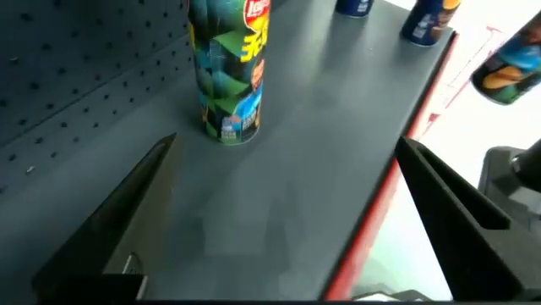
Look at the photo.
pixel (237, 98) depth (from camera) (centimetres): 27
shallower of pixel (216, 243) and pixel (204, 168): pixel (216, 243)
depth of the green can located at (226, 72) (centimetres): 25
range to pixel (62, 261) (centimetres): 7
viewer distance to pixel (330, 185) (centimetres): 30
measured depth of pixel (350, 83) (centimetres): 40
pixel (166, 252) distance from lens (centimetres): 25
